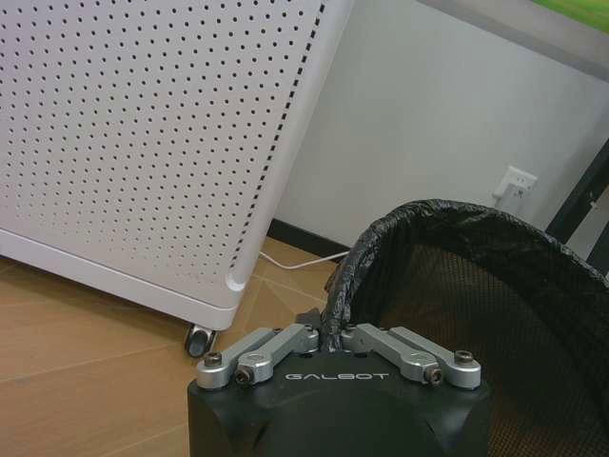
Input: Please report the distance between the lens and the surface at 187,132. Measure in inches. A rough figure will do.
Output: The surface at 187,132 sits about 18 in away.
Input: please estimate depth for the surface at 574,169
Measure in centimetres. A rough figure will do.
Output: Roughly 95 cm from the viewpoint.
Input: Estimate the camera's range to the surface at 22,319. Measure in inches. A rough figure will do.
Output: 20 in or so.
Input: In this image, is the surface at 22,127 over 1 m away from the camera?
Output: no
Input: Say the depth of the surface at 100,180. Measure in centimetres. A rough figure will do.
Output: Approximately 49 cm.
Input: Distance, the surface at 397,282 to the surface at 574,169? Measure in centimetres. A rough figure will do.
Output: Somewhere around 95 cm.
